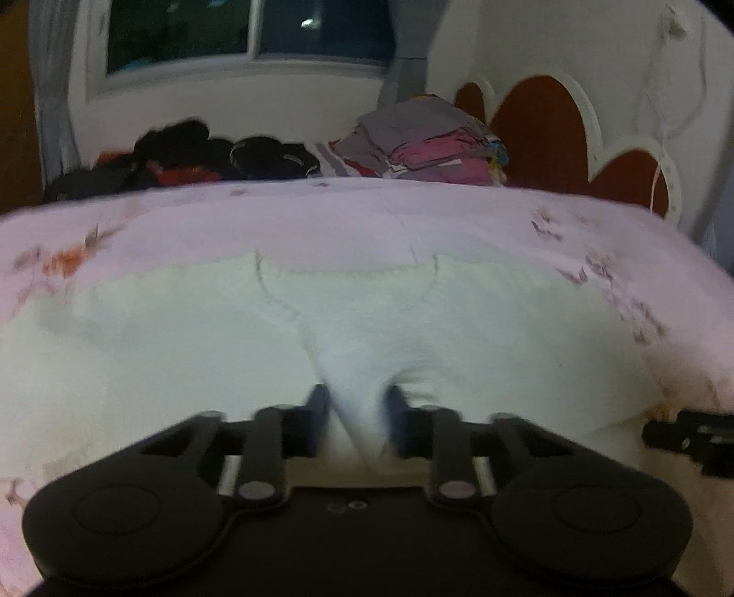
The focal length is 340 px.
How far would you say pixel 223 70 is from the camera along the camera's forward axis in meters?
1.28

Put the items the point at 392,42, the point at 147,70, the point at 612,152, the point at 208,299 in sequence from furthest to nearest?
the point at 392,42
the point at 147,70
the point at 612,152
the point at 208,299

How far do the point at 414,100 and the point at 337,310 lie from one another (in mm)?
1589

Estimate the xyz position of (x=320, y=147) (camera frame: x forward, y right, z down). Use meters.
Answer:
(1.521, -0.182, -0.789)

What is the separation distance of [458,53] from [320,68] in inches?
31.04

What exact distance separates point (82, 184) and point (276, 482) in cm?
107.7

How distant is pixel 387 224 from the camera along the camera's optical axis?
322mm

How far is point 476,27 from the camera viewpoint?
1.36 metres

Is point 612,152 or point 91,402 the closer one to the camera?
point 91,402

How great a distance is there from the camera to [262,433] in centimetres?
8.5

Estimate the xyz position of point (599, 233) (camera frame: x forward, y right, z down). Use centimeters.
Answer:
(43.1, 38.1, -12.1)

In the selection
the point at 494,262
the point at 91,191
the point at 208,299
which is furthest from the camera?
the point at 91,191

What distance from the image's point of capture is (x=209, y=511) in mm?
50

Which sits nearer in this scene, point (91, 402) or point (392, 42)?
point (91, 402)

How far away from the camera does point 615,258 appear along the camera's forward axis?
374 millimetres

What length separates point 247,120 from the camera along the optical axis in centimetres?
146.6

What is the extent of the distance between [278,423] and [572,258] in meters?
0.39

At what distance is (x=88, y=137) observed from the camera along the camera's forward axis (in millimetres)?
1158

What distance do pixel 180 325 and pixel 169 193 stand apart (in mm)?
236

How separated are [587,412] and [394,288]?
6.21 inches

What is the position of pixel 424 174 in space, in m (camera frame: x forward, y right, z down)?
(1.172, 0.243, -0.500)

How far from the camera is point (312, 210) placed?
32.6cm

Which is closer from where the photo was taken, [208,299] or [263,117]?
[208,299]
